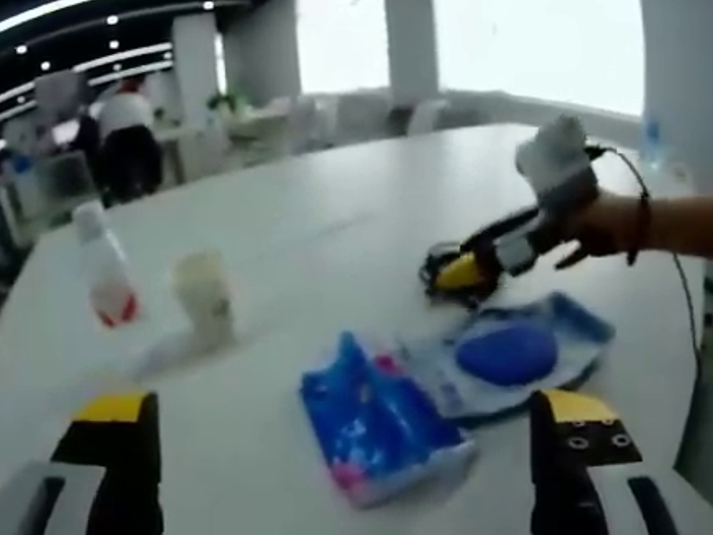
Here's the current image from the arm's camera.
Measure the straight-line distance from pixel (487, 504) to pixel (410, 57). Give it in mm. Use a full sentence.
The straight-line distance between pixel (487, 504) and pixel (410, 57) is 3262 millimetres.
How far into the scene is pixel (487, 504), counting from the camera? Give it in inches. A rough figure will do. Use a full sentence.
The depth of pixel (487, 504) is 7 inches.
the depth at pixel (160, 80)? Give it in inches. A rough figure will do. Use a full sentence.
Pixel (160, 80) appears at a camera distance of 179 inches.
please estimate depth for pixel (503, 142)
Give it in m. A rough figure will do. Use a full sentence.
Pixel (503, 142) lies at roughly 1.25 metres from the camera.
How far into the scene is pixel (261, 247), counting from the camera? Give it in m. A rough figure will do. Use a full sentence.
Along the camera's viewing axis, pixel (261, 247) is 0.54 metres out.
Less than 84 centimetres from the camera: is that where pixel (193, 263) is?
Yes.
